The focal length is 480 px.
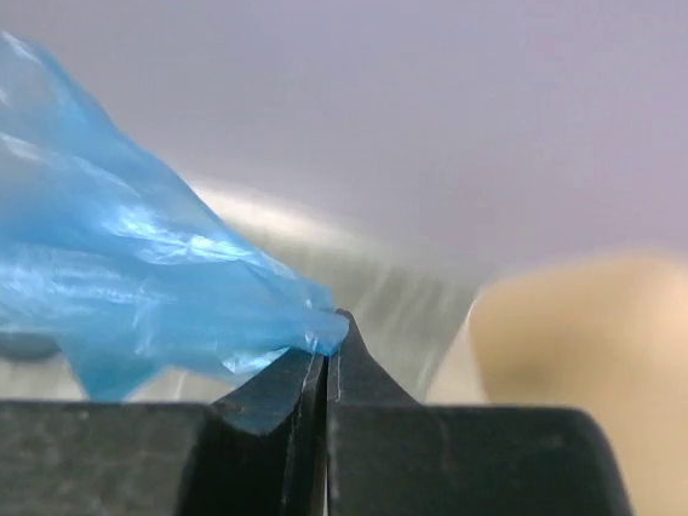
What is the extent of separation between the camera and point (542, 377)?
0.499 meters

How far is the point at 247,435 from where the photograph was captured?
0.143ft

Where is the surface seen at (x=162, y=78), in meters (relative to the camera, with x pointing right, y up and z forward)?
(-0.195, 0.194, 0.515)

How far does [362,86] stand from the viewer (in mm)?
436

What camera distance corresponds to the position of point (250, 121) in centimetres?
52.9

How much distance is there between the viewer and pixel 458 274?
0.636 metres

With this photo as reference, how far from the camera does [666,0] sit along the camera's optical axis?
292mm

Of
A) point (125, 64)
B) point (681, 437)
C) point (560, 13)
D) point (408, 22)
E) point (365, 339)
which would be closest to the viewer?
point (560, 13)

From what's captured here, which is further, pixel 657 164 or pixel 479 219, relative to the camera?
pixel 479 219

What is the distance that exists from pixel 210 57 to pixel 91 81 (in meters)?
0.186

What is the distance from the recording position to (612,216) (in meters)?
0.448

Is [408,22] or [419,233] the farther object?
[419,233]

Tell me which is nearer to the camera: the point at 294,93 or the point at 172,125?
the point at 294,93

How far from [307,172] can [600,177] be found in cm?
31.4

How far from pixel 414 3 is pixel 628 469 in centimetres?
46.5

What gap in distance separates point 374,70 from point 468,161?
126 millimetres

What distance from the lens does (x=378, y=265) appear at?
687 millimetres

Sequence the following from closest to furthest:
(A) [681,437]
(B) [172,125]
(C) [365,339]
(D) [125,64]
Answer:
(A) [681,437], (D) [125,64], (B) [172,125], (C) [365,339]

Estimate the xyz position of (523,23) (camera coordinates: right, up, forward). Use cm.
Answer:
(12.8, 16.7, 33.6)

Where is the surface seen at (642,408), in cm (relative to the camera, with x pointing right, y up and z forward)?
(27.7, -14.0, 43.1)

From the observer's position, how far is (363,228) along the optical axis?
627 millimetres

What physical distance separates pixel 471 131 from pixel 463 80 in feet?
0.175
